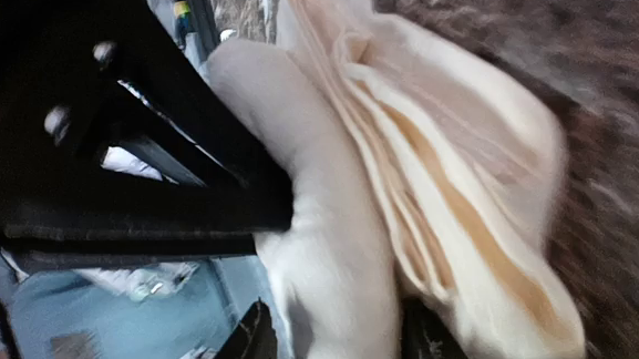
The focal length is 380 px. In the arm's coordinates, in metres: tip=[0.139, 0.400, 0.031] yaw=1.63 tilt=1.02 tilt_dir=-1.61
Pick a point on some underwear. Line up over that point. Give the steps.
Underwear: pixel (337, 276)
Spot straight below the gripper: (338, 335)
Gap right in the picture: about 0.003 m
Gap up in the picture: about 0.025 m
Picture right, in the arm's axes = (cos(yaw), sin(yaw)) = (cos(1.63), sin(1.63)) = (-0.059, 0.998)
Picture up, in the arm's axes = (-sin(yaw), cos(yaw)) = (-0.998, -0.059)
Move = gap right * picture right + gap up * picture up = 0.003 * (-0.059, 0.998) + 0.025 * (-0.998, -0.059) = (-0.025, 0.002) m
Target = tip + move = (0.139, 0.400) + (-0.025, 0.002) = (0.114, 0.402) m
Distance to move = sqrt((-0.025)^2 + 0.002^2) = 0.025 m
Lined up before moving (within 0.02 m)? 0.025 >= 0.02, so no
